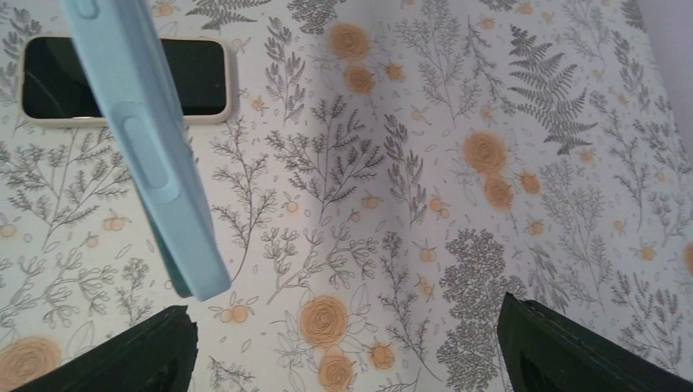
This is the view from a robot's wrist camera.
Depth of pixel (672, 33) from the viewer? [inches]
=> approximately 16.4 in
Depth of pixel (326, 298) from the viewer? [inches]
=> approximately 11.2 in
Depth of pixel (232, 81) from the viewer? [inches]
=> approximately 12.2 in
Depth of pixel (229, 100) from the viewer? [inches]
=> approximately 11.5 in
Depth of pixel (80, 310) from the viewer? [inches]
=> approximately 9.8 in
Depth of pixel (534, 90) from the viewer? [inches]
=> approximately 14.8 in
